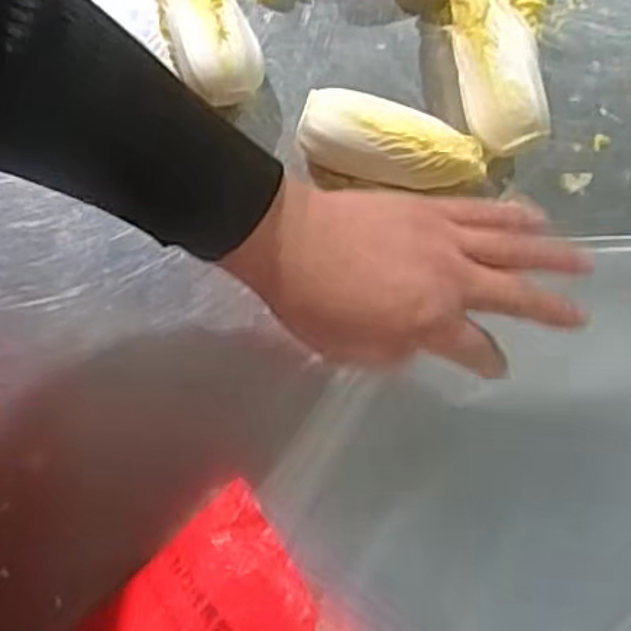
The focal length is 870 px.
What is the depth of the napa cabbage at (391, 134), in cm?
49.7
